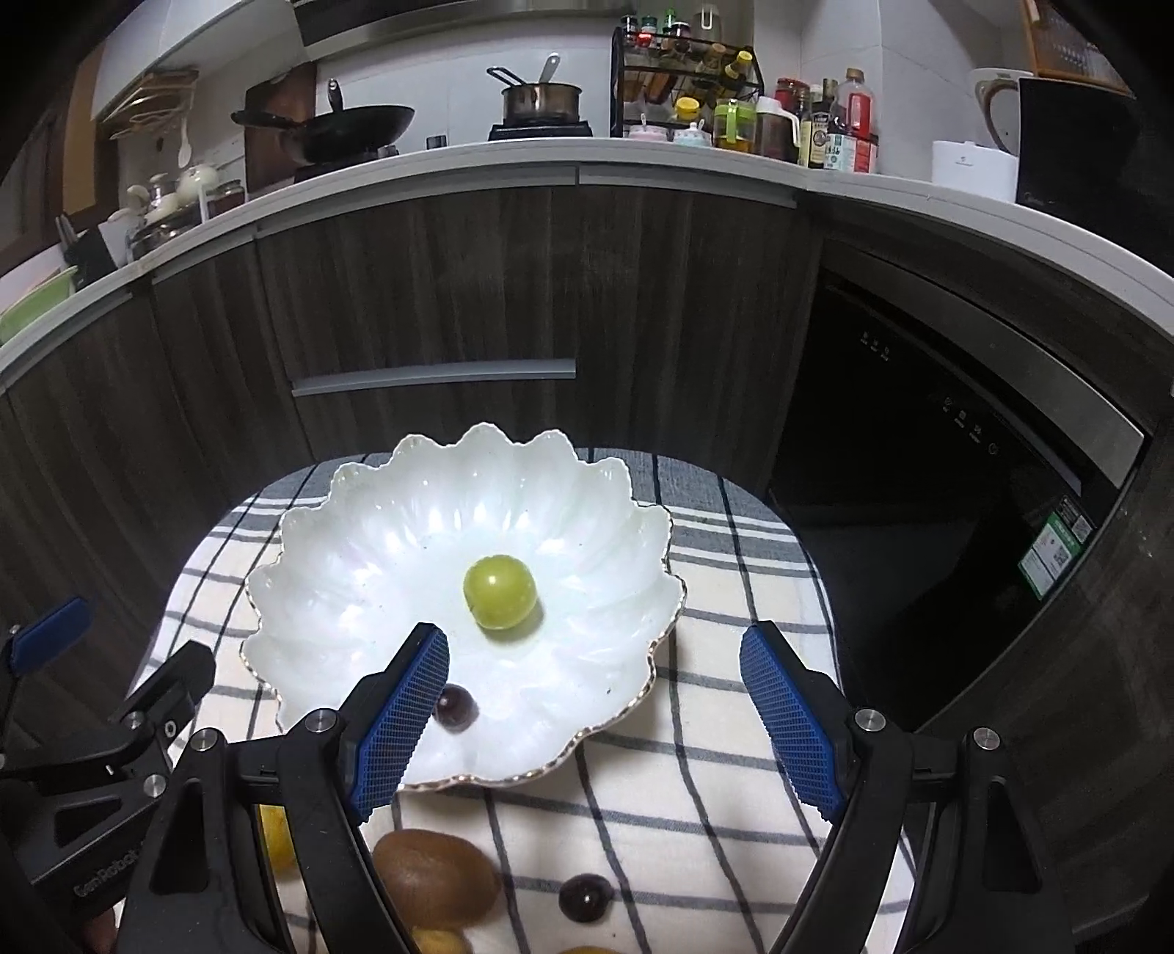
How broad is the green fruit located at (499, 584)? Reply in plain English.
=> The width across the green fruit located at (499, 584) works out to 0.044 m.
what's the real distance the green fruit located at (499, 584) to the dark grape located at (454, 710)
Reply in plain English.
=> The distance of the green fruit located at (499, 584) from the dark grape located at (454, 710) is about 0.081 m.
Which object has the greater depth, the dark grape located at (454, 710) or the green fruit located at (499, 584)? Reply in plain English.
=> Of the dark grape located at (454, 710) and the green fruit located at (499, 584), the more distant from the viewpoint is the green fruit.
